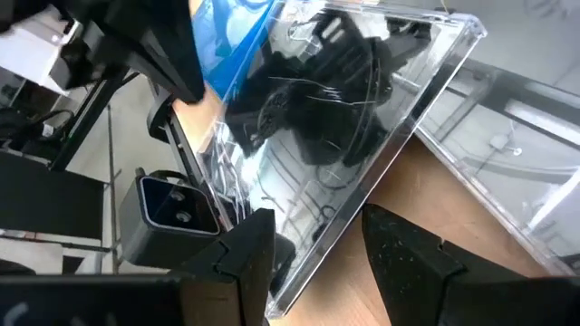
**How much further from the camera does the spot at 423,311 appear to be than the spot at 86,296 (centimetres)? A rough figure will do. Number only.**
3

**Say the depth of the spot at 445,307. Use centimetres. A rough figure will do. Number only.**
6

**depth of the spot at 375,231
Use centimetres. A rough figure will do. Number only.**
9

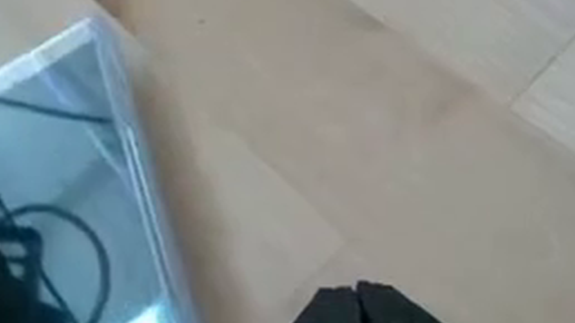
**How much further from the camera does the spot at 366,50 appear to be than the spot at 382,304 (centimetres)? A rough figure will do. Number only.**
8

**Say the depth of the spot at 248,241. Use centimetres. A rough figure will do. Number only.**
17

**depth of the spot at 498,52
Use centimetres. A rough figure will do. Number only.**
17

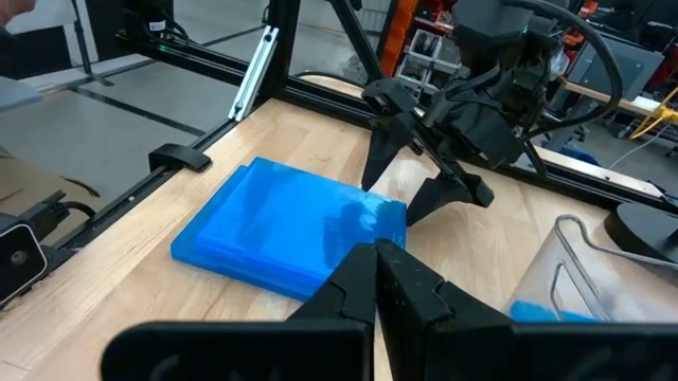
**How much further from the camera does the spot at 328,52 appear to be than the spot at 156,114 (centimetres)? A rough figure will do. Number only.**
156

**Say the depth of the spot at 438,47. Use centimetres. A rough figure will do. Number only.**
192

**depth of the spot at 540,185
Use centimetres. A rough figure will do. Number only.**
54

